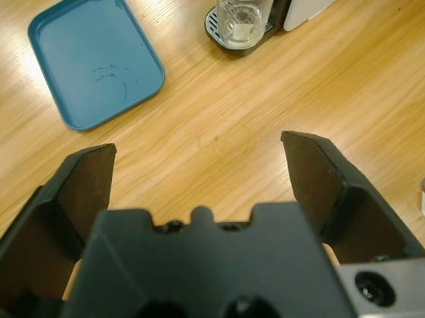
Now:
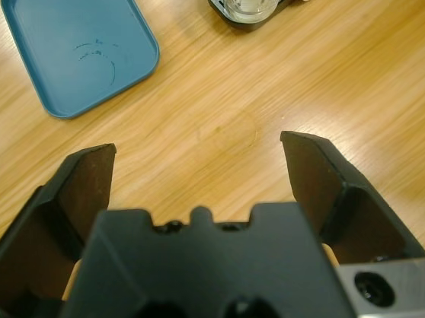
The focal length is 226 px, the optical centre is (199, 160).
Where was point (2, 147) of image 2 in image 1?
[23, 156]
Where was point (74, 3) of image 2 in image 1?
[92, 35]
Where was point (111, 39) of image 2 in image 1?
[124, 64]
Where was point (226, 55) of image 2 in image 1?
[222, 76]
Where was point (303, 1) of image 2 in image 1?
[286, 31]
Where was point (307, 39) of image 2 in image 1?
[291, 62]
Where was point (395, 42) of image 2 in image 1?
[368, 62]
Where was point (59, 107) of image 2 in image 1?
[77, 121]
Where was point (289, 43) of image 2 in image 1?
[275, 66]
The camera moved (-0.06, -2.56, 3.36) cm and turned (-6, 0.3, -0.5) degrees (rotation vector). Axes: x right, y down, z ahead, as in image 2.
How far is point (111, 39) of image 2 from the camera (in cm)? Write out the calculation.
Same point in image 1: (124, 64)
Lens distortion: small
Without the rotation = (124, 64) rotated by (6, -0.3, 0.5) degrees = (120, 34)
Disparity in x = 120 − 111 = 9 px, too small to triangulate
Depth ≈ 30.4 cm
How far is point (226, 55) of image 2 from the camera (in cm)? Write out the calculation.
Same point in image 1: (222, 76)
Lens distortion: small
Without the rotation = (222, 76) rotated by (6, -0.3, 0.5) degrees = (223, 48)
Disparity in y = 48 − 55 = -7 px, too small to triangulate
Depth ≈ 29.1 cm
